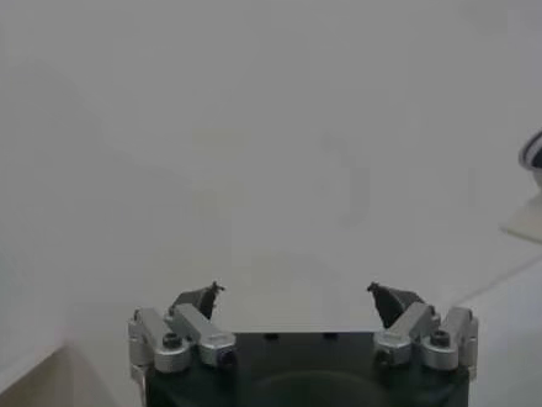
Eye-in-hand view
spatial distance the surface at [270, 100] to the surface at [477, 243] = 36.8 centimeters
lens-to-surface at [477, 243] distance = 59.3 centimeters
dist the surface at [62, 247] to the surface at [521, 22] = 73.9 centimeters
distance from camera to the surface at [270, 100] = 57.7 centimeters
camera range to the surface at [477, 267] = 59.7 centimeters
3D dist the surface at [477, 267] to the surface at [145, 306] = 50.4 centimeters
